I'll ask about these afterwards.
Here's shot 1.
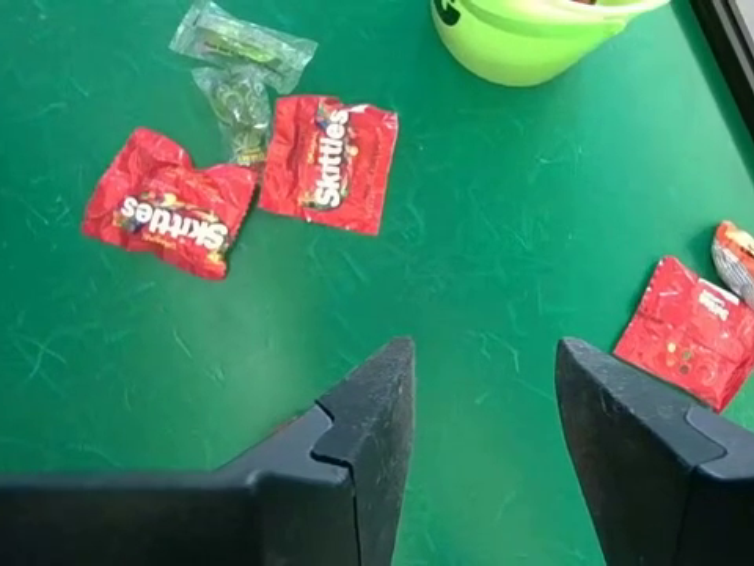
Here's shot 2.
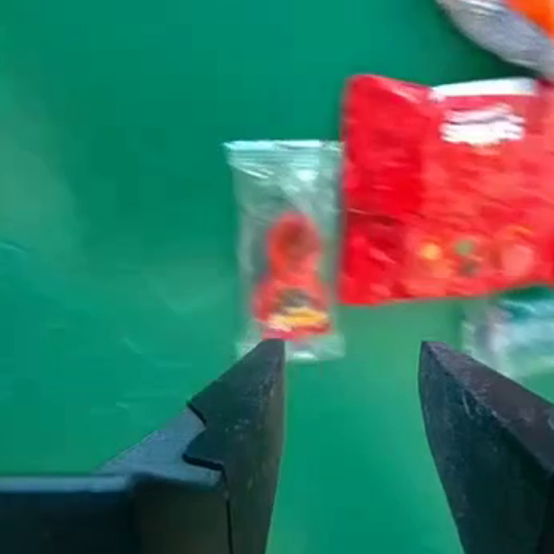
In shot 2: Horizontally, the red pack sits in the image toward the right.
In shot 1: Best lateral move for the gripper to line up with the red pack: left.
